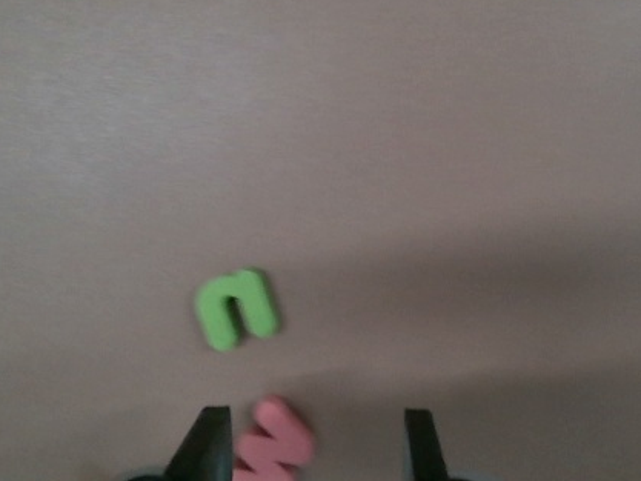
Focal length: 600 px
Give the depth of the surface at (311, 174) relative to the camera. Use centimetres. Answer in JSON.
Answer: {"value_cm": 20.6}
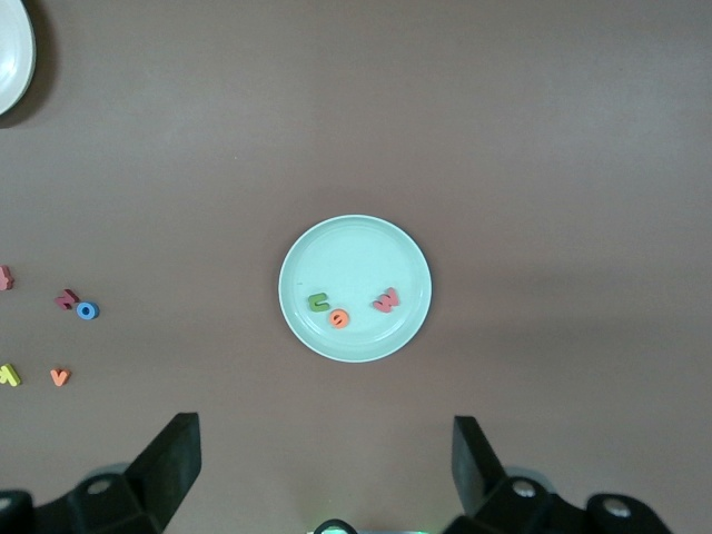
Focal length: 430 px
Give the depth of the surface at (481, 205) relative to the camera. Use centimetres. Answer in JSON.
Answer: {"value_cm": 55.9}
